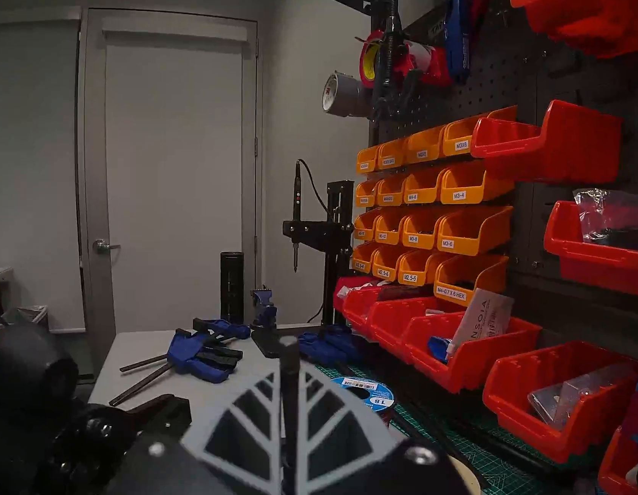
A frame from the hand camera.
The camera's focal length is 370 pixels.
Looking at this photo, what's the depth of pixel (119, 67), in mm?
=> 2084 mm.
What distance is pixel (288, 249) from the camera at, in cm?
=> 194.1 cm.
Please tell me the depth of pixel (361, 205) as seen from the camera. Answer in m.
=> 0.874 m.
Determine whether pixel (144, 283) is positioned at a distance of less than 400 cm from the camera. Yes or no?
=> Yes.
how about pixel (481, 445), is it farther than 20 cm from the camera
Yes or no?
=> Yes.
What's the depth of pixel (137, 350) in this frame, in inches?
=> 28.4 in.
